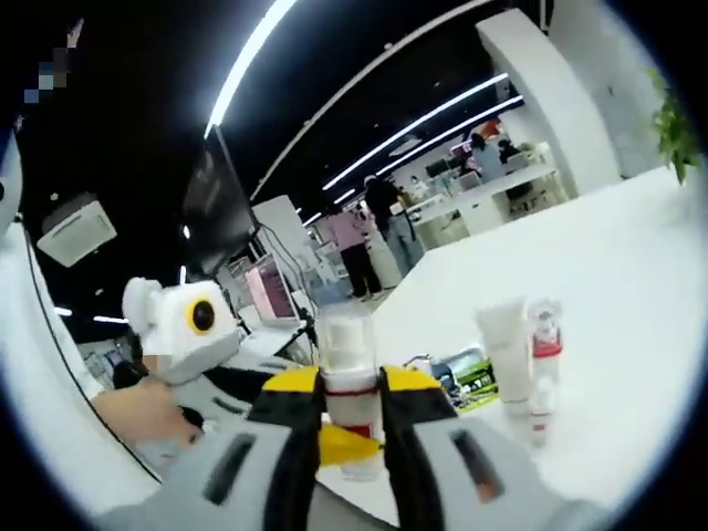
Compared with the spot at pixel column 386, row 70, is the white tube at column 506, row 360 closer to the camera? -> yes
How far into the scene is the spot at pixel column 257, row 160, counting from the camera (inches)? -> That's 124.1 in.
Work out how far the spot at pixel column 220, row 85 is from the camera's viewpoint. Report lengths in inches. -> 51.7 in or so.
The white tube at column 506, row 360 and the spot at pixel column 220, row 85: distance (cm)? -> 239.2 cm or so.
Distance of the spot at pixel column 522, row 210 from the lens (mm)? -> It's about 2450 mm away.
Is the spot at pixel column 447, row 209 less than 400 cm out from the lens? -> yes
